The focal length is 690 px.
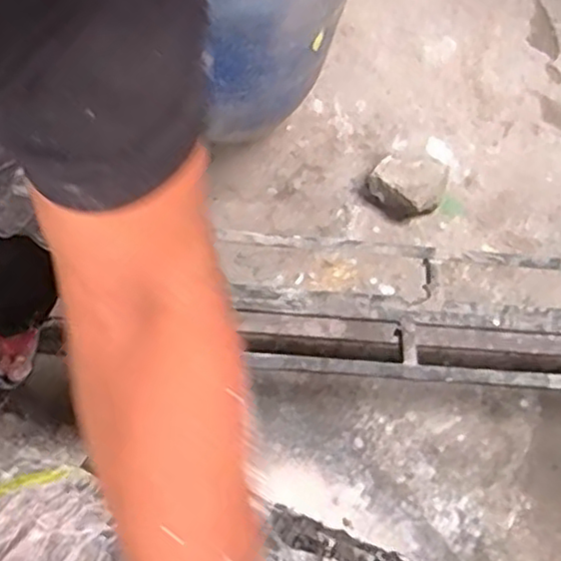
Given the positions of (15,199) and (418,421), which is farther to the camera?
(418,421)

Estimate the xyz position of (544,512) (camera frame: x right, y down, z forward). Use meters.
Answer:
(0.557, 0.490, 1.594)

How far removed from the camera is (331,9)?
4.043 ft

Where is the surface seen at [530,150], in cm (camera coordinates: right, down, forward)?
(63.8, -34.3, 183.6)

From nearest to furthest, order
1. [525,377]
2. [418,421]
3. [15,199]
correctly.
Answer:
[15,199] < [525,377] < [418,421]

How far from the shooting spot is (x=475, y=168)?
5.910 ft

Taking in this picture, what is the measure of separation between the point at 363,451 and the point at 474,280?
503 millimetres

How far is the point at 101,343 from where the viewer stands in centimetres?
29.7

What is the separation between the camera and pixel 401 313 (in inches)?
53.55

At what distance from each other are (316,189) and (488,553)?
89.0cm

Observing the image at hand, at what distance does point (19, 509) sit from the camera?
0.59m

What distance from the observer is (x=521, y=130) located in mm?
1840

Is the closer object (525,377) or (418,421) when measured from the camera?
(525,377)

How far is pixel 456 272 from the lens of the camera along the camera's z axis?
68.11 inches

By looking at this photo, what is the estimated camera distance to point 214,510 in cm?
29.8

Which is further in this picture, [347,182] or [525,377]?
[347,182]

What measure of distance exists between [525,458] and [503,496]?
3.92 inches

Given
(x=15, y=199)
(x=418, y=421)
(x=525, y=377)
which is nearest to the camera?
(x=15, y=199)

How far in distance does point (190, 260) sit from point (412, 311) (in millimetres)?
1115

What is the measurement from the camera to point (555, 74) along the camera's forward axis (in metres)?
1.93

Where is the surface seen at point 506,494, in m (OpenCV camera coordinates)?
(0.482, 0.458, 1.604)

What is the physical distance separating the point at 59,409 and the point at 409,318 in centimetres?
79.2

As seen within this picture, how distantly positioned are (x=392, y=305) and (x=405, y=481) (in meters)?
0.46
